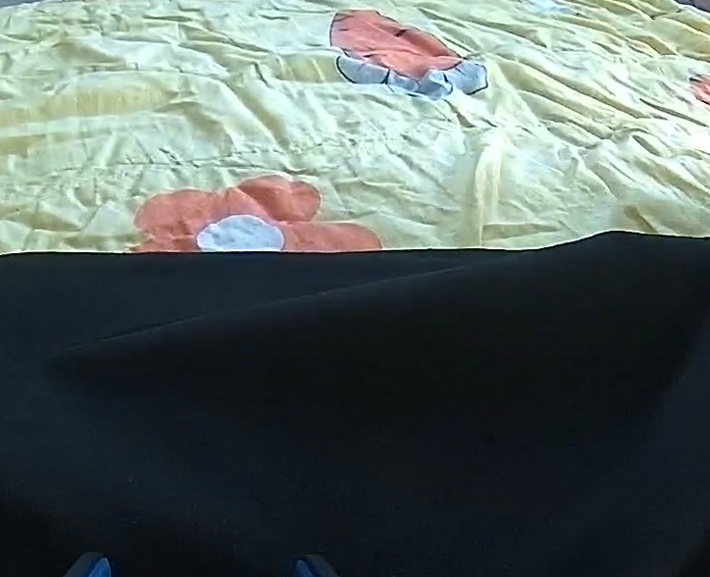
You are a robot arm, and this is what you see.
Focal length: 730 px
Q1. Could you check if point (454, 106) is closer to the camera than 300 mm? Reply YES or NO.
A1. NO

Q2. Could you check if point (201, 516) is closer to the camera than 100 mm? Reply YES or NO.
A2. NO

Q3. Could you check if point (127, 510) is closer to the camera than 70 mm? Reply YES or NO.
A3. NO

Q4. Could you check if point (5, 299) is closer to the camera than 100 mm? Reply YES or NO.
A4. NO

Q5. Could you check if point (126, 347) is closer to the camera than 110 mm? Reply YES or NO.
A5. NO

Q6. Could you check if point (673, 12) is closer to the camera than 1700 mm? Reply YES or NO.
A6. YES

